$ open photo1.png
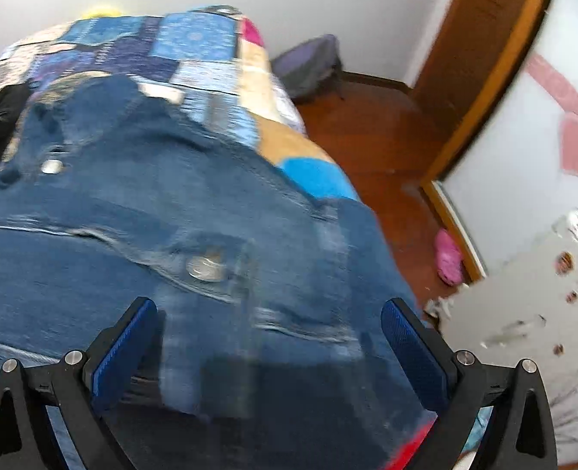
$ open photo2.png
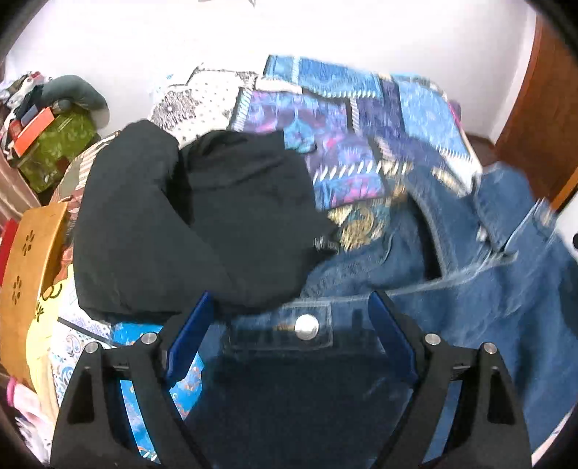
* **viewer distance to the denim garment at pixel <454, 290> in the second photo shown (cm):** 12
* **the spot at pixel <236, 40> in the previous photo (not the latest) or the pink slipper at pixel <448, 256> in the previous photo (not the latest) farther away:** pink slipper at pixel <448, 256> in the previous photo (not the latest)
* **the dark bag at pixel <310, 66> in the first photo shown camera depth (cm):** 114
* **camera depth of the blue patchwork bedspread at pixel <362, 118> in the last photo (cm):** 34
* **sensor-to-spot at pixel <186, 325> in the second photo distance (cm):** 8
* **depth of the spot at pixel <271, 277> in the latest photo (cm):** 13
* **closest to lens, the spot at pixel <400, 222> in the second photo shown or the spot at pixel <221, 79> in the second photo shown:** spot at pixel <400, 222> in the second photo shown
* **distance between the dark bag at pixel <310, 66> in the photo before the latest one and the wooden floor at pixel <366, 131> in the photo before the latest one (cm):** 45
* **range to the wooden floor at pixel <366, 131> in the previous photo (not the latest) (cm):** 130
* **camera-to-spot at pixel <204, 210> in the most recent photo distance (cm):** 21
